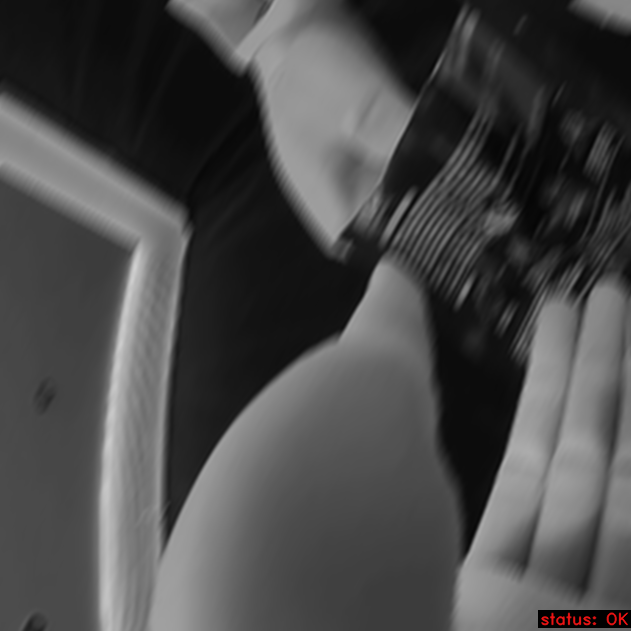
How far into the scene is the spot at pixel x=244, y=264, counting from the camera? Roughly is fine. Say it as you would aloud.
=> Four feet.
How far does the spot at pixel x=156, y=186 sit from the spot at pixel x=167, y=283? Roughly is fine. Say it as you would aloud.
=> One foot.
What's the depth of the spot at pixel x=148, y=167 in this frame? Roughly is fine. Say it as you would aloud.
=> Five feet.
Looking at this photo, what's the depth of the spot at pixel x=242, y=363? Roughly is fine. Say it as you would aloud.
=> Three feet.
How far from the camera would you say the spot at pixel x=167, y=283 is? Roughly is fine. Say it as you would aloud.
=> Five feet.
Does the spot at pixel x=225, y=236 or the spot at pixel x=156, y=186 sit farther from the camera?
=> The spot at pixel x=156, y=186.
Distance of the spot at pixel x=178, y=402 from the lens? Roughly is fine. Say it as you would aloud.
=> Four feet.
